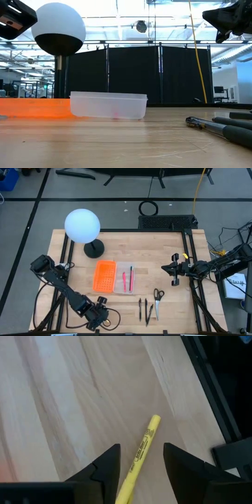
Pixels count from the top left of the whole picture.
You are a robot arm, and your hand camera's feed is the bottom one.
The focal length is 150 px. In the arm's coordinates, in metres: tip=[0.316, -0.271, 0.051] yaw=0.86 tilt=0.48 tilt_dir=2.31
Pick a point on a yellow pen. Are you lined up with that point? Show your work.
Yellow pen: pixel (143, 448)
Going straight down, the gripper lands at: (134, 446)
Error right in the image ≈ 0.008 m
Error up in the image ≈ -0.003 m
Image right, in the arm's axes = (cos(yaw), sin(yaw)) = (cos(0.86), sin(0.86)) = (0.652, 0.758)
Image up, in the arm's axes = (-sin(yaw), cos(yaw)) = (-0.758, 0.652)
Move = error right · image right + error up · image up = 0.008 · (0.652, 0.758) + (-0.003) · (-0.758, 0.652) = (0.007, 0.004) m
New position = tip + move = (0.316, -0.271) + (0.007, 0.004) = (0.323, -0.267) m
Distance to move = √(0.007² + 0.004²) = 0.008 m
Lined up (within 0.02 m)? 0.008 < 0.02, so yes
